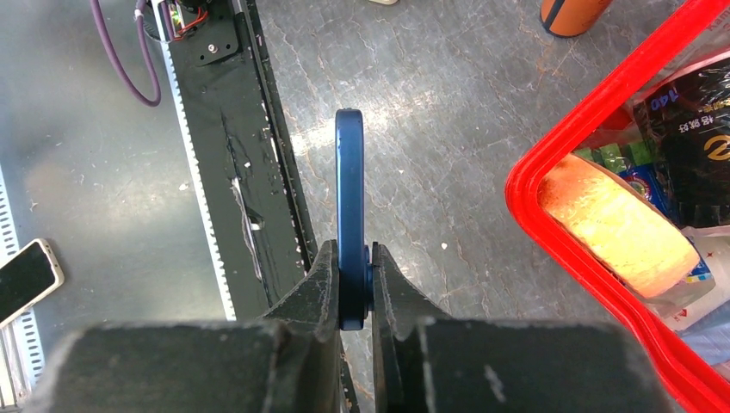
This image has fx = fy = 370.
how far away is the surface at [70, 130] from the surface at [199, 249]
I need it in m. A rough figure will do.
roughly 0.28m
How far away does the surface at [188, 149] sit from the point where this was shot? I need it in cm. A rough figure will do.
roughly 50cm
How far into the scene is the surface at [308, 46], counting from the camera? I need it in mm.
roughly 456mm
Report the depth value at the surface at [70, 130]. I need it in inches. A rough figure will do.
roughly 22in
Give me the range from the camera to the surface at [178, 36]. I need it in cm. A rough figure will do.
roughly 49cm
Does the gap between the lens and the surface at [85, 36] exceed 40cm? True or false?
true
